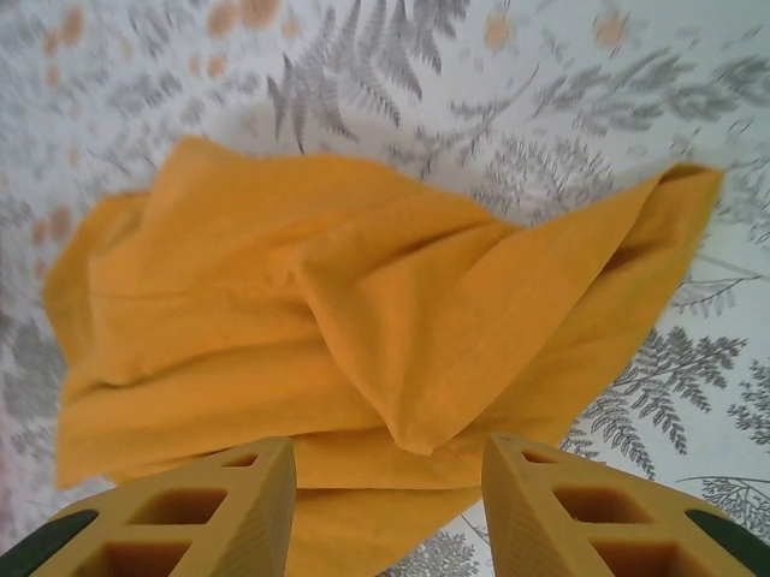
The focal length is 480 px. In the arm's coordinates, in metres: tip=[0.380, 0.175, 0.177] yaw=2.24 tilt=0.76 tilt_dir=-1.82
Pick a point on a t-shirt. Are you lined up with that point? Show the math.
T-shirt: at (361, 313)
Spot straight below the gripper: (542, 394)
Gap right in the image ≈ -0.073 m
Gap up in the image ≈ 0.037 m
Image right, in the arm's axes = (cos(yaw), sin(yaw)) = (cos(2.24), sin(2.24)) = (-0.620, 0.784)
Image up, in the arm's axes = (-sin(yaw), cos(yaw)) = (-0.784, -0.620)
Move = gap right * image right + gap up * image up = -0.073 * (-0.620, 0.784) + 0.037 * (-0.784, -0.620) = (0.016, -0.080) m
Target = tip + move = (0.380, 0.175) + (0.016, -0.080) = (0.396, 0.095) m
Distance to move = sqrt(0.016^2 + (-0.080)^2) = 0.082 m
Lined up (within 0.02 m)? 0.082 >= 0.02, so no
